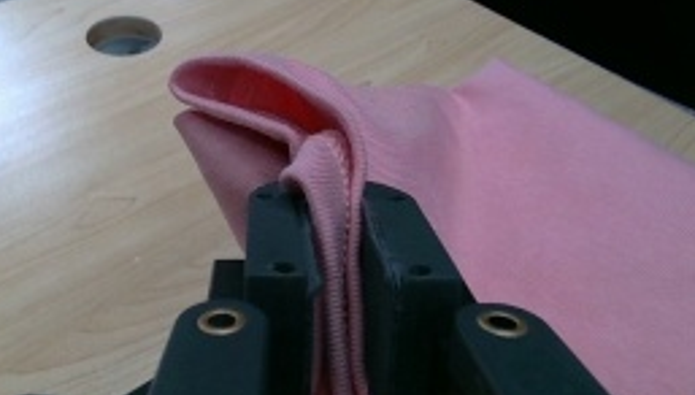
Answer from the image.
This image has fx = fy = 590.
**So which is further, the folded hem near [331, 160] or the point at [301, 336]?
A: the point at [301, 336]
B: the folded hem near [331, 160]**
B

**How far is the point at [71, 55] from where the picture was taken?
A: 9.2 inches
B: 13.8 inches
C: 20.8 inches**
B

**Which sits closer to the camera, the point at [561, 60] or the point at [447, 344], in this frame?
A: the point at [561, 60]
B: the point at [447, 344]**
B

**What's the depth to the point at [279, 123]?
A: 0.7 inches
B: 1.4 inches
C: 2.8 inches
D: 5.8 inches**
D

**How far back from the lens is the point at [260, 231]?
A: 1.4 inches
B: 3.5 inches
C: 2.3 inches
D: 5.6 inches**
B

